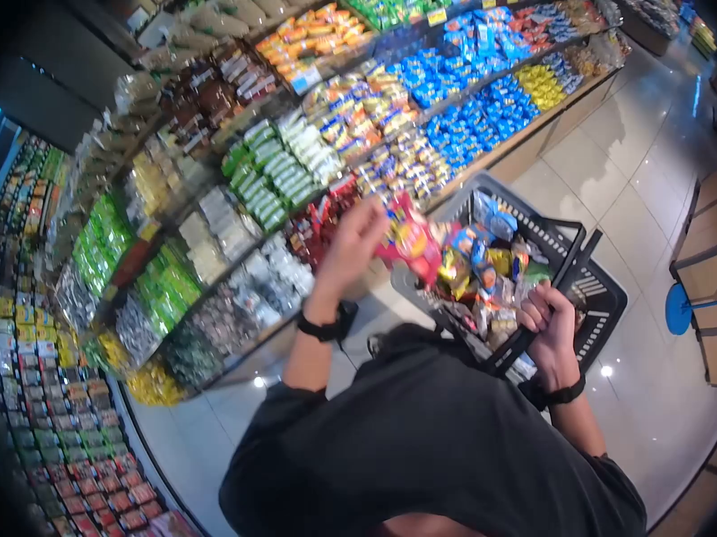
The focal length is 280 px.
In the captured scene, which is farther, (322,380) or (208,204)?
(208,204)

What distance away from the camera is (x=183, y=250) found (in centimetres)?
80.3

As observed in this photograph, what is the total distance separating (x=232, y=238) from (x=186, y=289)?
24.3cm

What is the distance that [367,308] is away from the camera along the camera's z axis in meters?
1.587

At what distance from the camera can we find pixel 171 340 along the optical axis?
3.402ft

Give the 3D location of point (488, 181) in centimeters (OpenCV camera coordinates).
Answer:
(28.0, -18.9, 53.2)

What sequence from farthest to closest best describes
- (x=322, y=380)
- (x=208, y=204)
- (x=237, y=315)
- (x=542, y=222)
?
1. (x=237, y=315)
2. (x=208, y=204)
3. (x=542, y=222)
4. (x=322, y=380)

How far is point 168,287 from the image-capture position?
2.557ft

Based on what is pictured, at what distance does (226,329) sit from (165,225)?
1.560ft

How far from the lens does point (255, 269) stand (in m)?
0.955

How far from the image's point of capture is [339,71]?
67.3cm

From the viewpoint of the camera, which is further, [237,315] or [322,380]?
[237,315]

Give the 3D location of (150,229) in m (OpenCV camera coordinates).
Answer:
(-0.607, -0.113, 0.627)

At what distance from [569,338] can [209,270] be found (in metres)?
0.932

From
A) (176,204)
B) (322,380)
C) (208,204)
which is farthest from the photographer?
(208,204)

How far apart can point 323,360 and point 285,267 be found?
58.4cm

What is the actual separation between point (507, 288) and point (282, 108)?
77.4cm

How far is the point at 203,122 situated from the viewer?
1.716 ft

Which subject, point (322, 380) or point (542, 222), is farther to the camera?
point (542, 222)

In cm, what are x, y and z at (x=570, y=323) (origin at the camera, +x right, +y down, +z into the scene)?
(29.3, 7.7, 29.5)

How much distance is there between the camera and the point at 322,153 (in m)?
0.707

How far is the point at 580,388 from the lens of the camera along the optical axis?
10.60 inches

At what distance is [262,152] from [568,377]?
2.808 feet
